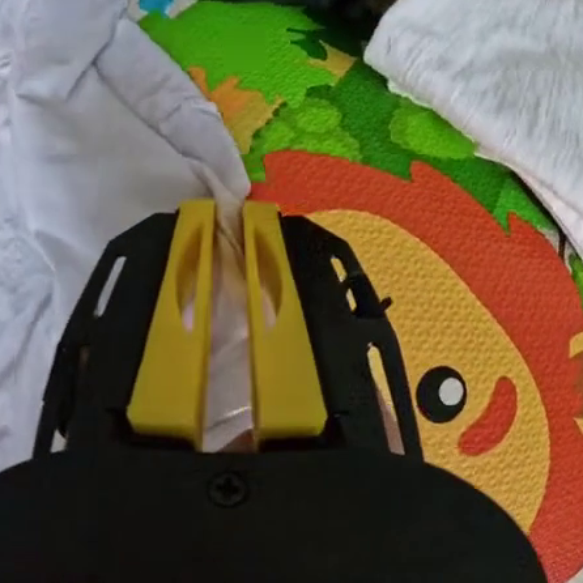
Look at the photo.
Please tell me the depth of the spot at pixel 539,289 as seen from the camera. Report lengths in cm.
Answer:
About 27.9cm.
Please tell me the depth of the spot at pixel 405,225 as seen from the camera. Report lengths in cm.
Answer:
About 28.4cm.
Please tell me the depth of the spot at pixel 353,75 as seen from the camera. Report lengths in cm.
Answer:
About 31.7cm.
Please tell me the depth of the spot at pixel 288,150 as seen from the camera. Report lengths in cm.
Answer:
About 29.3cm.
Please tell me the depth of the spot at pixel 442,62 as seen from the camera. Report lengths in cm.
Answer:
About 24.4cm.
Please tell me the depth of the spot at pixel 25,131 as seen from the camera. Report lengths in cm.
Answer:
About 24.8cm.
